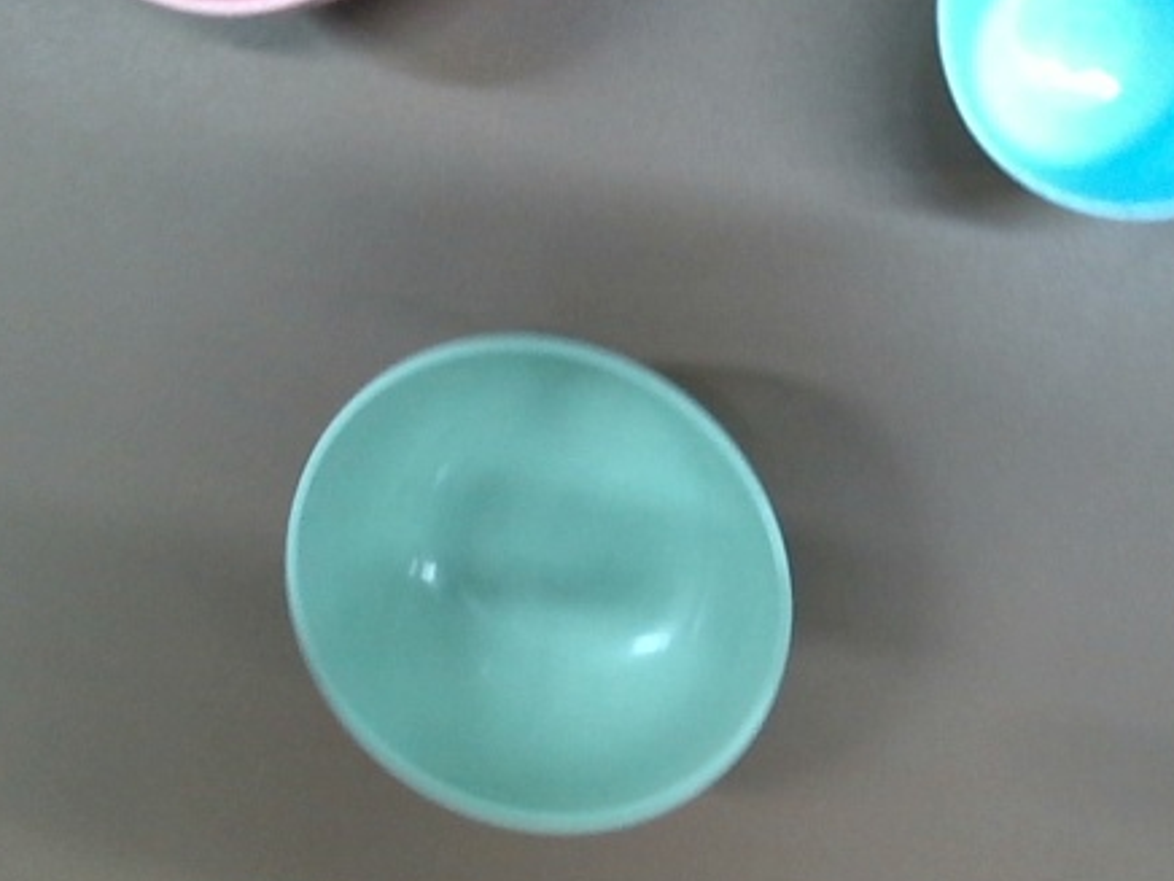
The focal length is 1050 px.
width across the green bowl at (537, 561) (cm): 13.7
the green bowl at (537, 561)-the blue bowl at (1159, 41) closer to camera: blue bowl
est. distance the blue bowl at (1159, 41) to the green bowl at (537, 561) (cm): 21.2
